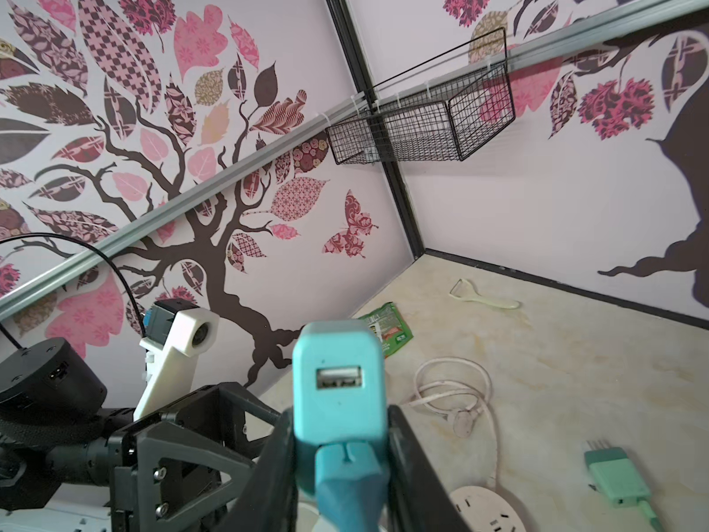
plug (x, y): (x=338, y=382)
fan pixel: can't see any fan
measured distance point (x=222, y=222) to point (x=271, y=450): 65.1 cm
